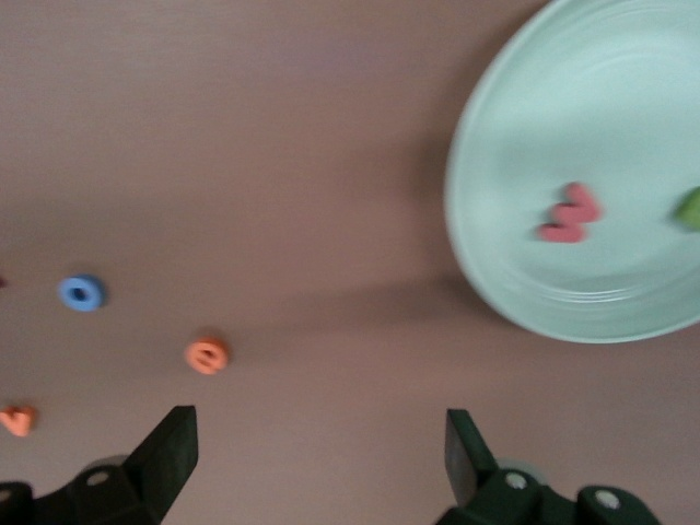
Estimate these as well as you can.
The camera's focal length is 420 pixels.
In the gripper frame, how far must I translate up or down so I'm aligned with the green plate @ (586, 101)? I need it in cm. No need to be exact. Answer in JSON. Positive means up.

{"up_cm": 14}

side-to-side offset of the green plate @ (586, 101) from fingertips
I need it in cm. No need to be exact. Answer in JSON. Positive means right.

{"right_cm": 13}

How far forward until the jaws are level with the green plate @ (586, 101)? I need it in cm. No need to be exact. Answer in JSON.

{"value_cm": 7}

